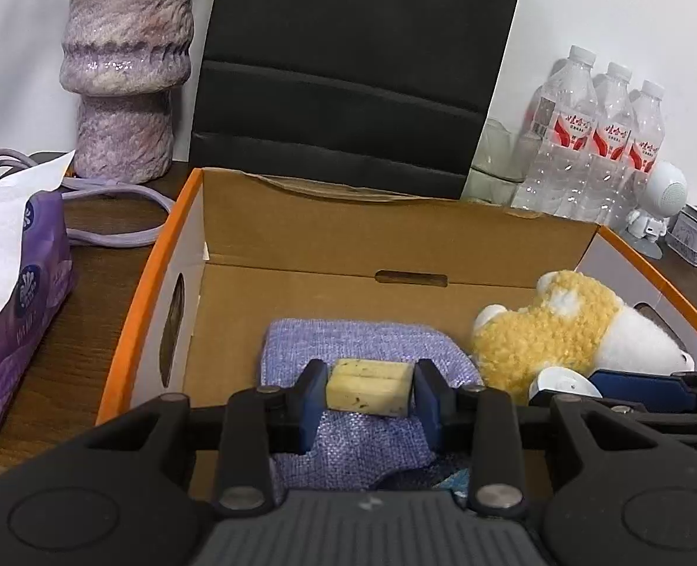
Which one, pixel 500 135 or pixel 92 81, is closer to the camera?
pixel 92 81

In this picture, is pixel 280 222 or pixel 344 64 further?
pixel 344 64

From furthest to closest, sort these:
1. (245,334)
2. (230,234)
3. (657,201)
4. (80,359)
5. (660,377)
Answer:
(657,201)
(230,234)
(245,334)
(80,359)
(660,377)

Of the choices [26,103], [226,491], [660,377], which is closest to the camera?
[226,491]

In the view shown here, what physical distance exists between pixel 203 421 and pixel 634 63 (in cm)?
61.8

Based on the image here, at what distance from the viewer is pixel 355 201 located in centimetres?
28.9

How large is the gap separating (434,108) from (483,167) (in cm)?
14.4

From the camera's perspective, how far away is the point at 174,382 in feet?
0.625

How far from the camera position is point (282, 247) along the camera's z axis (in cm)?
30.2

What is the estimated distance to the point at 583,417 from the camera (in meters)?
0.086

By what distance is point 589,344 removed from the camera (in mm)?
206

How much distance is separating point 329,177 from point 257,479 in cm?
33.9

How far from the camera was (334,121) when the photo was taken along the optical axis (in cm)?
35.8

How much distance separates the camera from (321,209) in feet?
0.950

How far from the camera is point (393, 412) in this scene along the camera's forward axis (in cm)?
15.2

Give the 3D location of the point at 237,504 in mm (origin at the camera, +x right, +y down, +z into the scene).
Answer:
(-17, 34, 60)

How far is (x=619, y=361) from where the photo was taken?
19.7cm

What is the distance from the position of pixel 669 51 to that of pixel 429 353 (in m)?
0.570

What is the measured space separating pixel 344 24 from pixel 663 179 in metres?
0.461

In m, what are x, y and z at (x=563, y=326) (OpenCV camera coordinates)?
(0.116, 0.025, 0.217)

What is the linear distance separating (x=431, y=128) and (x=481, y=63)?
0.075 metres

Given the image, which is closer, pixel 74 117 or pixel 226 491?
pixel 226 491

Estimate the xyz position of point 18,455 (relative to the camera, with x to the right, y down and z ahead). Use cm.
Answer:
(-15.3, 8.1, 14.8)
